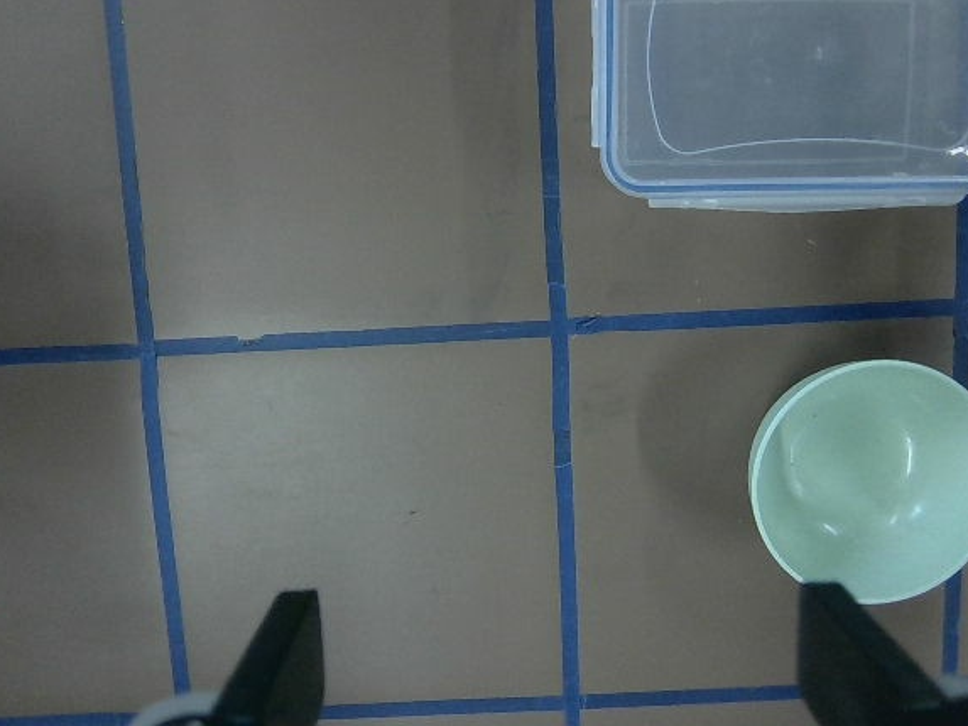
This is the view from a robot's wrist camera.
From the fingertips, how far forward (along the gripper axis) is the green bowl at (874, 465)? around 0.303 m
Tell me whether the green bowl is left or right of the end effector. right
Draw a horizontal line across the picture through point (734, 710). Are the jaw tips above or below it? above
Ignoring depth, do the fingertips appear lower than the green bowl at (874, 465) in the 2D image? yes
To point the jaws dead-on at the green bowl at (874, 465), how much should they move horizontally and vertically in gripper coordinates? 0.212 m right, 0.062 m down
